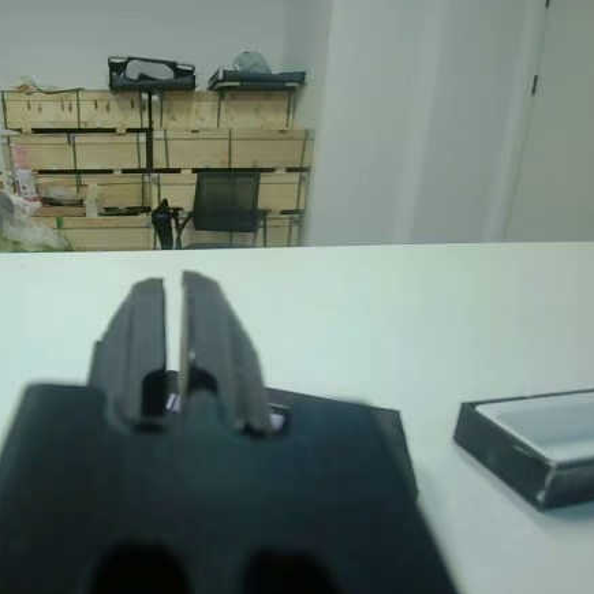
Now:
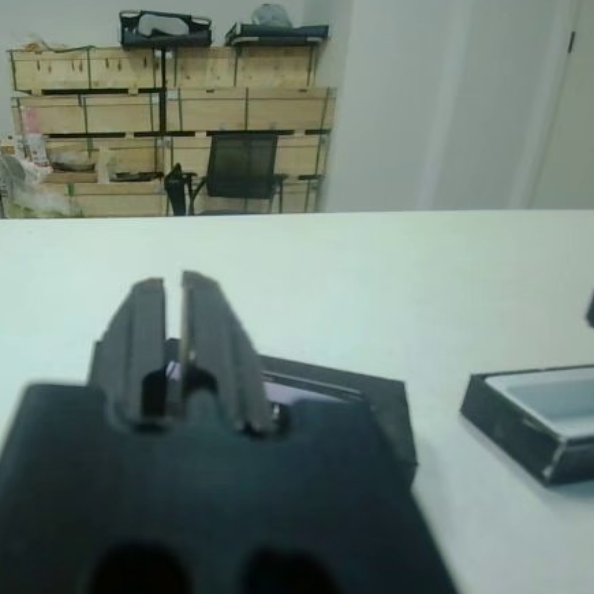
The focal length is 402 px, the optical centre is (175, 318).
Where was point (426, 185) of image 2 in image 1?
[403, 219]
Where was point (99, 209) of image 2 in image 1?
[87, 242]
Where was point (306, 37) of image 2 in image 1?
[284, 82]
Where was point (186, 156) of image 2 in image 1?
[172, 192]
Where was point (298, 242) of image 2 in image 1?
[285, 274]
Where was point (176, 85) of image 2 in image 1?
[163, 125]
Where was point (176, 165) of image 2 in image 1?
[163, 201]
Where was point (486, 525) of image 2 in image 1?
[487, 551]
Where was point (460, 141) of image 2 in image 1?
[433, 178]
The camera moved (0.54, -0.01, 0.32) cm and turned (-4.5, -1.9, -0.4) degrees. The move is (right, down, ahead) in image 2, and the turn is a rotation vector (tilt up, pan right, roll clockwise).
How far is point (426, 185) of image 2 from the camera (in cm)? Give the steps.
In image 1: (403, 219)
Lens distortion: small
Without the rotation = (403, 219) rotated by (4.5, 1.9, 0.4) degrees = (427, 184)
Disparity in x = 427 − 426 = 1 px, too small to triangulate
Estimated depth ≈ 263.2 cm
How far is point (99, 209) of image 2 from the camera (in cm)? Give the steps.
In image 1: (87, 242)
Lens distortion: small
Without the rotation = (87, 242) rotated by (4.5, 1.9, 0.4) degrees = (100, 209)
Disparity in x = 100 − 99 = 1 px, too small to triangulate
Estimated depth ≈ 286.2 cm
